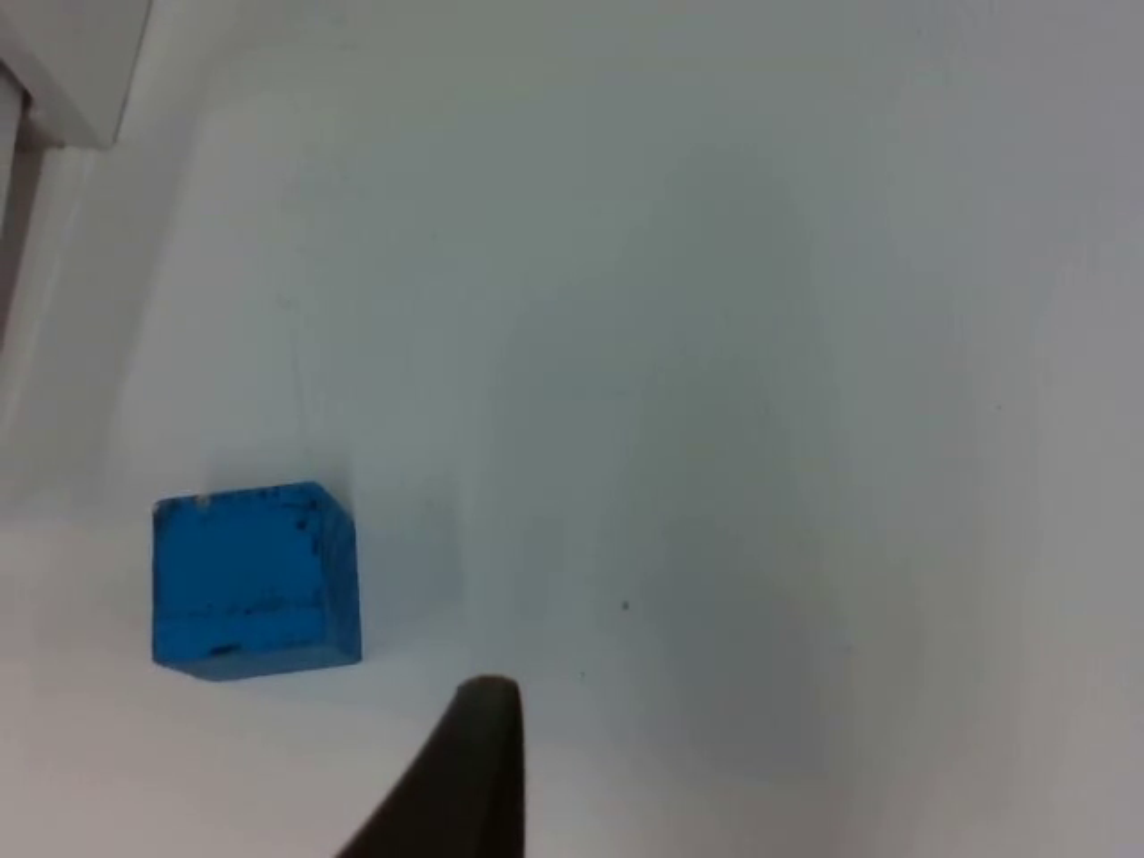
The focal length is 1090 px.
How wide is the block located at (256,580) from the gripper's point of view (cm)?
6.5 cm
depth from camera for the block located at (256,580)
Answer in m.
0.320 m
